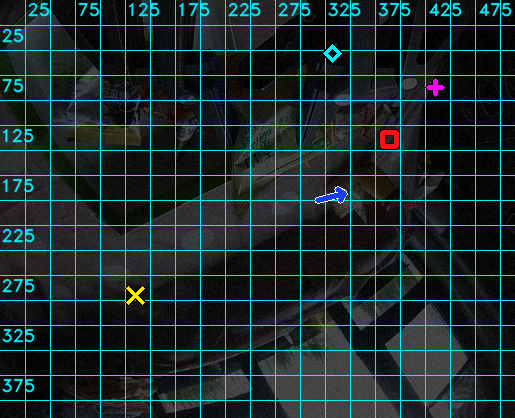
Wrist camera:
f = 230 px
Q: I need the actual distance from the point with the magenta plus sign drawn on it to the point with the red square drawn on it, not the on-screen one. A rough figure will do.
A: 1.33 m
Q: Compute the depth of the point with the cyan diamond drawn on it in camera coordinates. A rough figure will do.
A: 0.06 m
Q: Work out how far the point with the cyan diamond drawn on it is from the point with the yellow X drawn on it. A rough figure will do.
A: 0.56 m
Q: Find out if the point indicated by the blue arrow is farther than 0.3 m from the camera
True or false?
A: True
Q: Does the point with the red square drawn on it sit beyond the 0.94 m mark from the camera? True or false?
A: False
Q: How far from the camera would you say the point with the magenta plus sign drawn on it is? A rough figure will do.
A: 1.08 m
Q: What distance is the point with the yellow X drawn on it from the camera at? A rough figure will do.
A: 0.45 m
